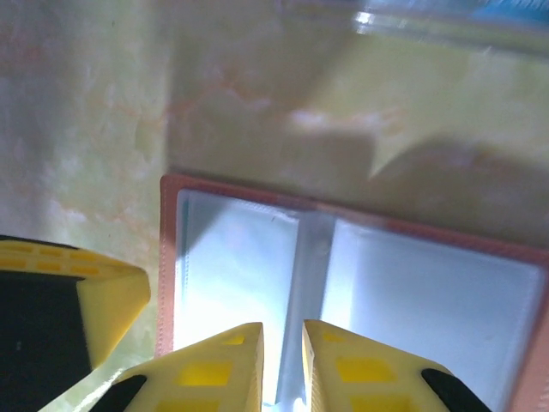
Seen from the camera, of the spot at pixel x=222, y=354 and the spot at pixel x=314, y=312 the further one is the spot at pixel x=314, y=312.
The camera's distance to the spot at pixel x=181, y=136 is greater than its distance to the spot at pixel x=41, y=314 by 42 millimeters.
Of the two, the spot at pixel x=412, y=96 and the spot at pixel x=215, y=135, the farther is the spot at pixel x=215, y=135.
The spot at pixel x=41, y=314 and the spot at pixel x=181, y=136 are 87 millimeters apart.
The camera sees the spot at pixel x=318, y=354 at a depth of 71 millimeters.
